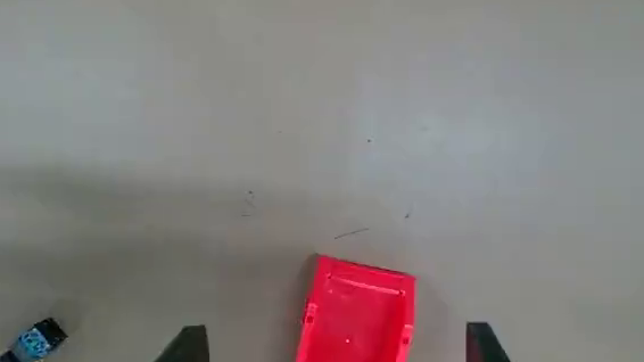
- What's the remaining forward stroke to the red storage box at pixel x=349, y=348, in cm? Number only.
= 35.1
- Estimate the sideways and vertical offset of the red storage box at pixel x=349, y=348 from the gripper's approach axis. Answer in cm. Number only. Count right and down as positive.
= -1.2, 19.9
